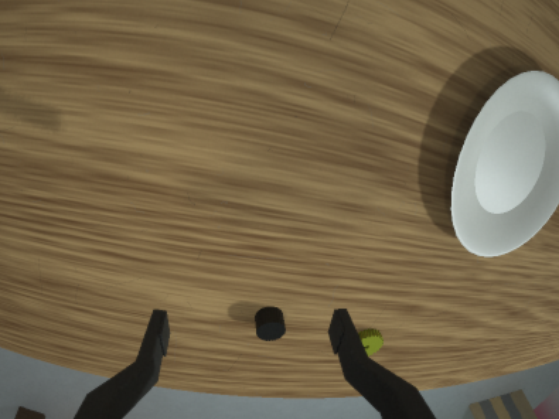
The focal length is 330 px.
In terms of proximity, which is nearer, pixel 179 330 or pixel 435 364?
pixel 179 330

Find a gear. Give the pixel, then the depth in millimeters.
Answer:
(371, 340), 335 millimeters

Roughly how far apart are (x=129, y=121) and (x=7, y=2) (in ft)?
0.43

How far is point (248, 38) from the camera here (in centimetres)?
18.9

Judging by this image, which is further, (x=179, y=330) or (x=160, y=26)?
(x=179, y=330)

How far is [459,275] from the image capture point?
12.78 inches

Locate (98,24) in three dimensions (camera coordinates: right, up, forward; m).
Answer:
(-0.110, 0.118, 0.166)

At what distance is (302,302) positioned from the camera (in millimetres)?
304

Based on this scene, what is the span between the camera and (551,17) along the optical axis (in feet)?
0.66

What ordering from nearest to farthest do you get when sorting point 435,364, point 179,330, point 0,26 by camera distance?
point 0,26 < point 179,330 < point 435,364

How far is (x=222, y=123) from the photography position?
21.4cm

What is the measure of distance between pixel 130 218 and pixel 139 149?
0.06 m

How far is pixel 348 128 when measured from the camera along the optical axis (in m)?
0.23

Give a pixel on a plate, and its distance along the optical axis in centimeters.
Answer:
[514,164], 26.3 centimeters

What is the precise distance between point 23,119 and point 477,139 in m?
0.35

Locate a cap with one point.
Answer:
(269,323)

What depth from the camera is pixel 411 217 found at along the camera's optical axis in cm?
27.5

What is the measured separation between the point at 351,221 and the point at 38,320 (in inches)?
13.00

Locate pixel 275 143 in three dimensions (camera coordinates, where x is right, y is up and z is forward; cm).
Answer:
(-0.2, 4.5, 22.6)

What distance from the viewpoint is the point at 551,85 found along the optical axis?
0.21 m
